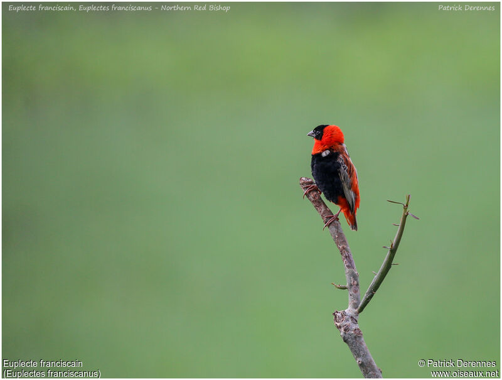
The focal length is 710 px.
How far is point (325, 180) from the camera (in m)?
0.680
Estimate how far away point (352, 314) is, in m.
0.543
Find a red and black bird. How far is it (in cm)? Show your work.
Location: (335, 171)
Edges: (321, 125), (351, 229)
Size in pixels = √((351 − 321)² + (229 − 125)²) = 108 px
Actual size ≈ 10.5 cm
Depth = focal length × actual size ÷ size in pixels = 710 × 10.5 ÷ 108 = 69.0 cm
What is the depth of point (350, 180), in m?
0.683
